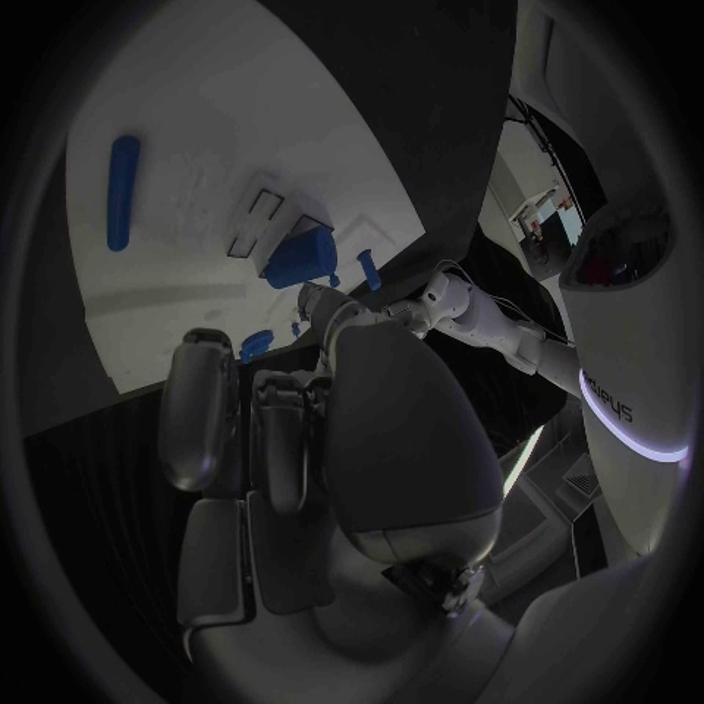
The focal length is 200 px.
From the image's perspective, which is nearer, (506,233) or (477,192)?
(477,192)

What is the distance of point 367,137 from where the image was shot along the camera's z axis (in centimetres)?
10.6

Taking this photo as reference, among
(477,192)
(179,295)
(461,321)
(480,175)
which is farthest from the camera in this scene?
(461,321)

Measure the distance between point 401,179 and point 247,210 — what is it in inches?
5.56

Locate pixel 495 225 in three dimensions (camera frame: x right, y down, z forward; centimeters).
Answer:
(106.7, -73.6, 107.5)

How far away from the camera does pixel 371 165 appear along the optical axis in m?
0.130

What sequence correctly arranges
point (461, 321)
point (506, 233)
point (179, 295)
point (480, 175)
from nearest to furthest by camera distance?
point (179, 295)
point (480, 175)
point (461, 321)
point (506, 233)

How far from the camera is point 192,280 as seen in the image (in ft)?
0.441

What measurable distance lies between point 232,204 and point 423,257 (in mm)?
389

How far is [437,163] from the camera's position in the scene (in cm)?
15.2

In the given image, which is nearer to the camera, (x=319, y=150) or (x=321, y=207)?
(x=319, y=150)

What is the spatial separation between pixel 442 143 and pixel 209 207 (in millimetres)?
195

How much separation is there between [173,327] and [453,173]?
13.54 inches

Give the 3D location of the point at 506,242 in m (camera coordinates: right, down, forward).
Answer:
(1.153, -0.635, 1.066)

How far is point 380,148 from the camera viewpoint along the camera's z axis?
0.119m

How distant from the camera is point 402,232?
0.253 metres

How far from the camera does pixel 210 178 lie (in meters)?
0.079

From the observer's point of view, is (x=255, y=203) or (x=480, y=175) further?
(x=480, y=175)

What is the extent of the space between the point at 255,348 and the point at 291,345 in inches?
7.13

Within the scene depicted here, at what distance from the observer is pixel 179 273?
0.389ft

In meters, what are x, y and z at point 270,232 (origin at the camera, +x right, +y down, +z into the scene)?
(-0.056, -0.071, 0.129)

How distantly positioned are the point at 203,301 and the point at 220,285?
25mm

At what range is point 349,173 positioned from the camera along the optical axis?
0.130 meters
